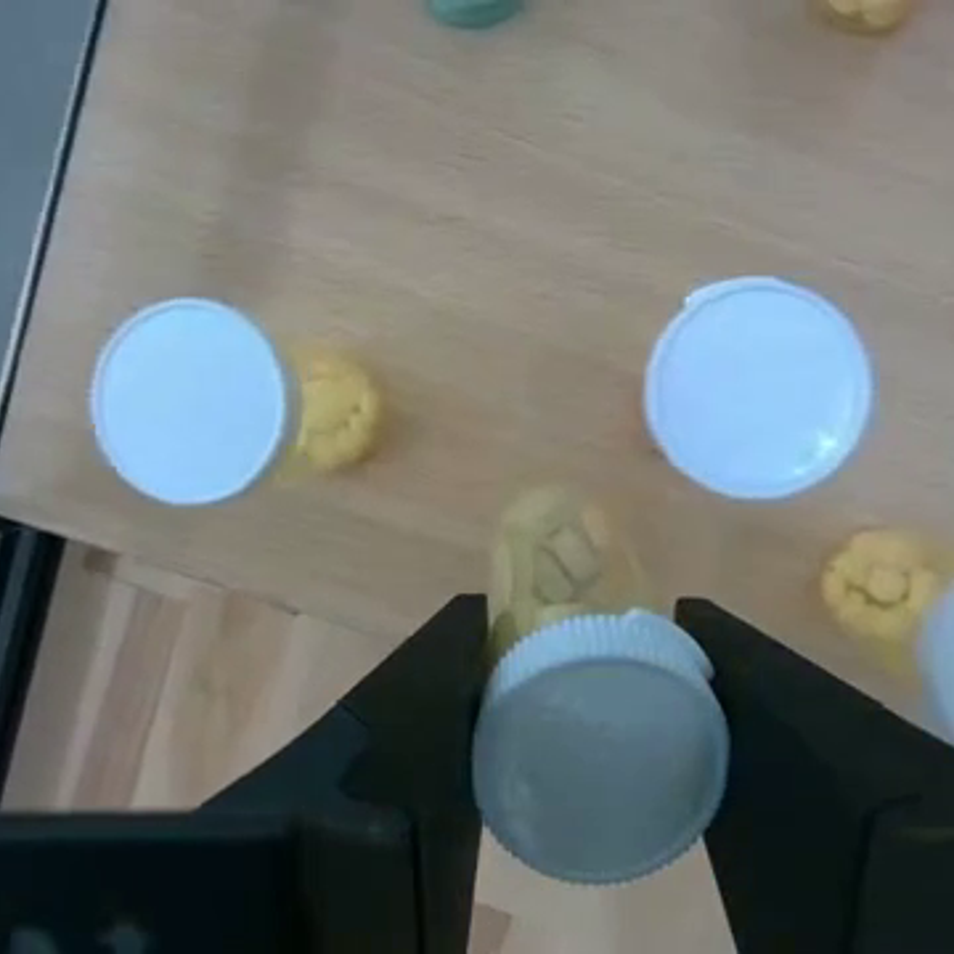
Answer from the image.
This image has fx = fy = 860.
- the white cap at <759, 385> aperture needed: 2.6 cm
